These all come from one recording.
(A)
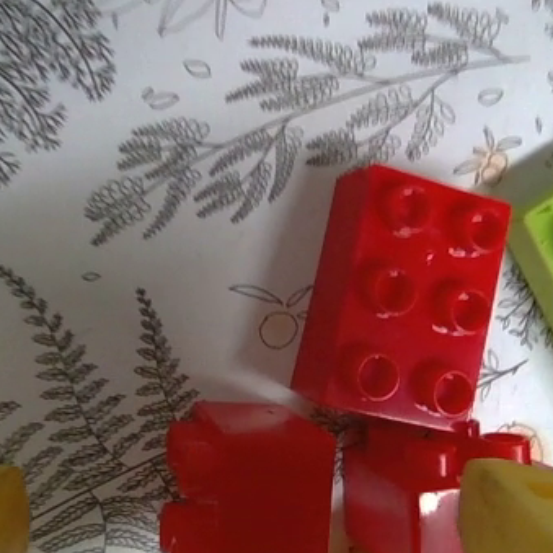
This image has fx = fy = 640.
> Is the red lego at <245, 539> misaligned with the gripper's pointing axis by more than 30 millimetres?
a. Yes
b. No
b
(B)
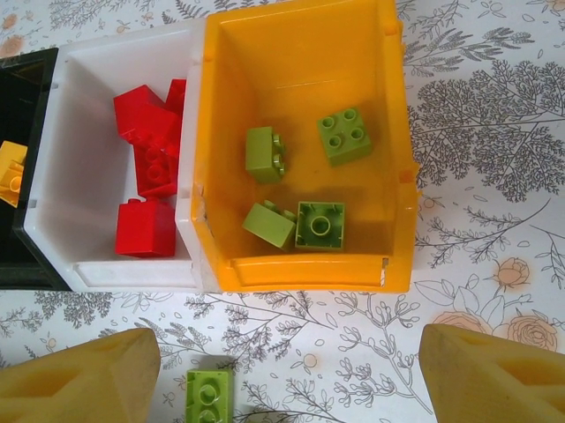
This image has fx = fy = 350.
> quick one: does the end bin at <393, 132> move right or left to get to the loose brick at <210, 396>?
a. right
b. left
b
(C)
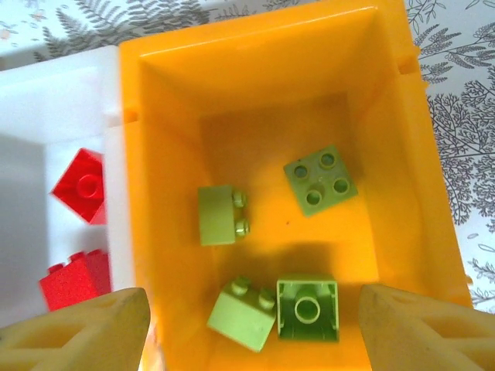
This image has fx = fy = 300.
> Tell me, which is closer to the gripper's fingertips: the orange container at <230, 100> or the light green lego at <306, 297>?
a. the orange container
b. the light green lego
b
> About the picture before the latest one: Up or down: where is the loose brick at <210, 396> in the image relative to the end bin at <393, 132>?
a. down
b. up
a
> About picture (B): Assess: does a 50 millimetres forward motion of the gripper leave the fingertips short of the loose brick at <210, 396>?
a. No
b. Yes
b
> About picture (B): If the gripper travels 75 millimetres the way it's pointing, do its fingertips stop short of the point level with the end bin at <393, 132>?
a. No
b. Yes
b
